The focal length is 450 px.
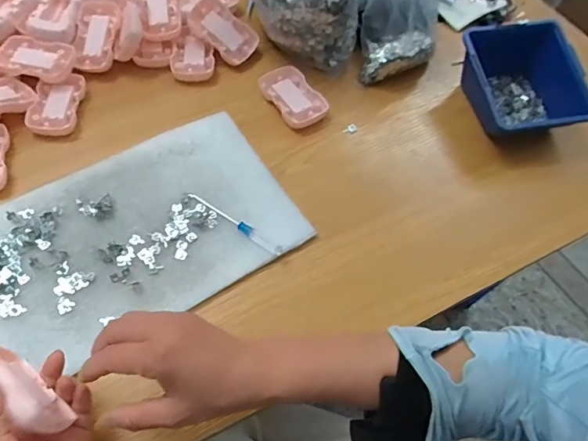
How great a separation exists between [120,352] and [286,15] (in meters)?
0.42

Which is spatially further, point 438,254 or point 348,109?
point 348,109

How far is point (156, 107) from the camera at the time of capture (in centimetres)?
55.9

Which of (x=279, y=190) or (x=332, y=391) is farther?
(x=279, y=190)

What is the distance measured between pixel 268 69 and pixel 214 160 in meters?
0.16

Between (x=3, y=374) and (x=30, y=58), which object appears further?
(x=30, y=58)

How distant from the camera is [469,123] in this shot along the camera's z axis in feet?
1.91

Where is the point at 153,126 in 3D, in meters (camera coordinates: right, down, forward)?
(-0.170, -0.111, 0.545)

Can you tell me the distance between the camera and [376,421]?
1.118 ft

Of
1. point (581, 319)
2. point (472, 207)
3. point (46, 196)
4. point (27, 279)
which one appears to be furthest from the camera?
point (581, 319)

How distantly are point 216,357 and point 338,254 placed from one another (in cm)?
20.7

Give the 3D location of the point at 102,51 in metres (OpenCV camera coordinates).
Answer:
(-0.239, -0.207, 0.566)

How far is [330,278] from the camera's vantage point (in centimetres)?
45.9

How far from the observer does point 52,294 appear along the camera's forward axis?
1.352 feet

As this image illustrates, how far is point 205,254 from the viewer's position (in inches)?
17.81

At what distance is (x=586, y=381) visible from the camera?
0.28 m

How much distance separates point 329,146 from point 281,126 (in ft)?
0.20

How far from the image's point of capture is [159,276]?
435 millimetres

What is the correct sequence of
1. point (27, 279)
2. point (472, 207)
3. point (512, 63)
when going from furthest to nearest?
point (512, 63) → point (472, 207) → point (27, 279)

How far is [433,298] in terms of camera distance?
46.0 centimetres

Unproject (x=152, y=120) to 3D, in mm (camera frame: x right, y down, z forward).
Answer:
(-173, -119, 550)

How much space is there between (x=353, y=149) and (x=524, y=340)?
30.2cm

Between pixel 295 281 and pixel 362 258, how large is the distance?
7.4cm
